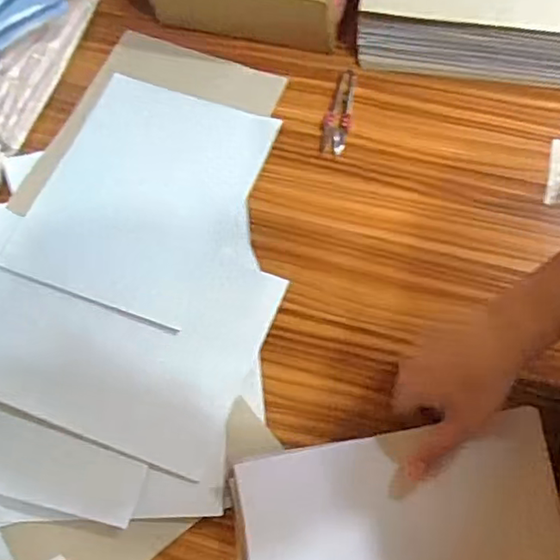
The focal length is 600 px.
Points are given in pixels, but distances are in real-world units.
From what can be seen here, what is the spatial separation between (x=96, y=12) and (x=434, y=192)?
43.4cm

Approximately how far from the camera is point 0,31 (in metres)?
0.599

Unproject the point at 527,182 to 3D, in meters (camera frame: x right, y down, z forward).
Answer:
(0.251, -0.098, 0.603)

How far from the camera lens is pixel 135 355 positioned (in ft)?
1.856

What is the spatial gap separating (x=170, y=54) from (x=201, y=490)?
478mm

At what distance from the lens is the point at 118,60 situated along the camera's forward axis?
0.706 metres

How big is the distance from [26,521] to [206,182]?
0.363 m

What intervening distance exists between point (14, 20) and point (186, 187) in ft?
0.689

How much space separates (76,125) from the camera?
681mm

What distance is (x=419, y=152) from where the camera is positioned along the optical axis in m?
0.629

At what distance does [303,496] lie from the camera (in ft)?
1.548

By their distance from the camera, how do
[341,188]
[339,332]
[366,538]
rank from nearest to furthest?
[366,538] < [339,332] < [341,188]

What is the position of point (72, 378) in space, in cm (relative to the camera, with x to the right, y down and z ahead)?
(-19.0, 9.2, 56.1)

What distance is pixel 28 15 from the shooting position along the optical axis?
62.4 cm

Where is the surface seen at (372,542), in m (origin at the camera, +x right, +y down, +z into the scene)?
(0.074, 0.211, 0.456)

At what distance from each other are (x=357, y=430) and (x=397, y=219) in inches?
8.51

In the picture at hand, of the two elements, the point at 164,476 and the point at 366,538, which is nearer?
the point at 366,538

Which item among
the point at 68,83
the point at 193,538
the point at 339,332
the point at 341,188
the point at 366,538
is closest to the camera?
the point at 366,538

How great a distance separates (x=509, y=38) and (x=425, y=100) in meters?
0.098

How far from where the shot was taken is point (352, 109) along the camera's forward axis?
25.94 inches

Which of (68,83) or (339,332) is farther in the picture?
(68,83)

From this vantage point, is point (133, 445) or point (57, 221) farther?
point (57, 221)

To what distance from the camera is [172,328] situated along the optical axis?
1.872 feet
